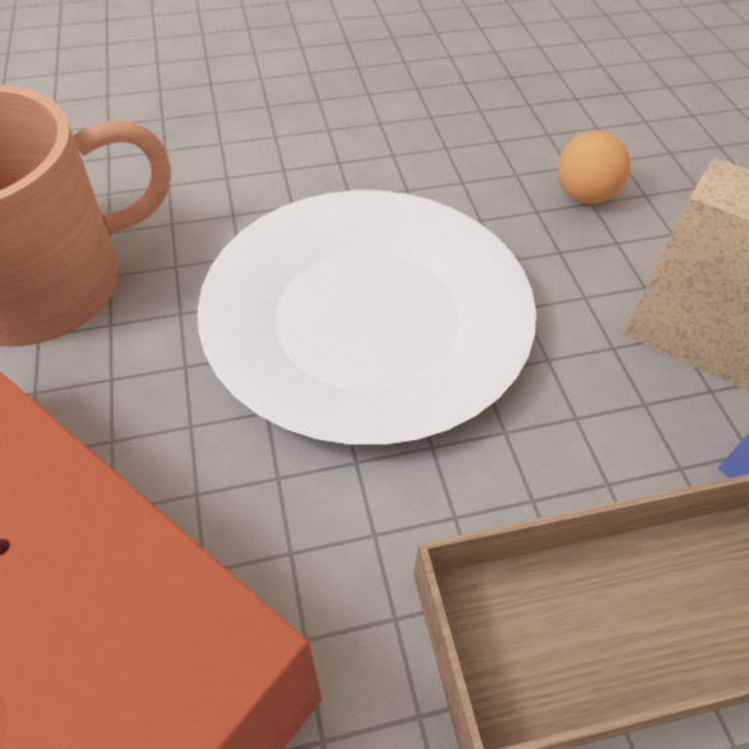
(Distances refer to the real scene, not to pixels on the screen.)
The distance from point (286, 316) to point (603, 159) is 192 mm.
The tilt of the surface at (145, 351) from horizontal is 0 degrees.
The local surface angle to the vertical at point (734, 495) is 0 degrees.
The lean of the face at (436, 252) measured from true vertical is 65 degrees.
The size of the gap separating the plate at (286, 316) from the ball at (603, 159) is 61 mm.
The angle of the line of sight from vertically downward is 36 degrees.
